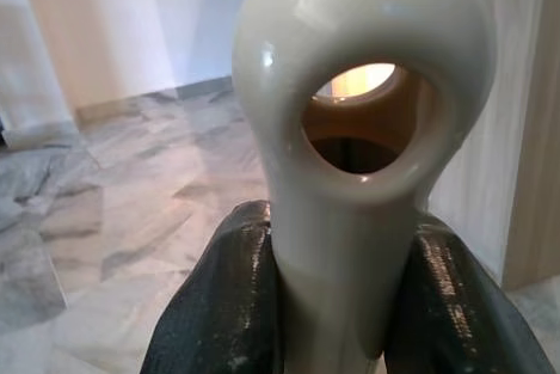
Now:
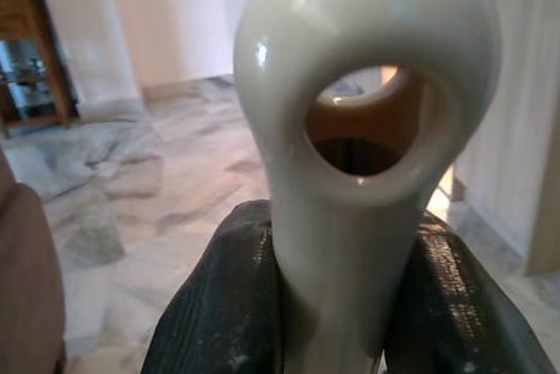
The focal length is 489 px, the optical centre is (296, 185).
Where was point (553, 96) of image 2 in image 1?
[522, 108]
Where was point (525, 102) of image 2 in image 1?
[492, 114]
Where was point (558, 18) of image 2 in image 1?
[523, 26]
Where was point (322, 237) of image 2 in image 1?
on the gripper
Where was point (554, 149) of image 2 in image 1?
[526, 164]
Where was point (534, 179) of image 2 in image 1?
[506, 195]
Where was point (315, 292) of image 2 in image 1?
on the gripper
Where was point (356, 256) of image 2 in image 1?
on the gripper
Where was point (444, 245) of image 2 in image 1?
on the gripper
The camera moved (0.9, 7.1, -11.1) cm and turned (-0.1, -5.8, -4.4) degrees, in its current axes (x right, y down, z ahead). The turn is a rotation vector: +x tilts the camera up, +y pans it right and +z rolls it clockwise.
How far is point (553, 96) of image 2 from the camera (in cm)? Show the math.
In image 1: (522, 108)
Lens distortion: small
Without the rotation = (522, 108) rotated by (0.1, 5.8, 4.4) degrees = (591, 123)
Disparity in x = 591 - 553 = 38 px
Pixels from centre = 591 - 296 = 295 px
Depth = (focal length · move right - pixels from centre · move ahead) / disparity = (489 · 0.9 - 295 · (-11.1)) / 38 = (440.1 - (-3274.5)) / 38 = 3714.6 / 38 = 97.8 cm
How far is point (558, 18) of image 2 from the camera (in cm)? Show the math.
In image 1: (523, 26)
Lens distortion: small
Without the rotation = (523, 26) rotated by (0.1, 5.8, 4.4) degrees = (599, 37)
Disparity in x = 599 - 558 = 41 px
Pixels from centre = 599 - 296 = 303 px
Depth = (focal length · move right - pixels from centre · move ahead) / disparity = (489 · 0.9 - 303 · (-11.1)) / 41 = (440.1 - (-3363.3)) / 41 = 3803.4 / 41 = 92.8 cm
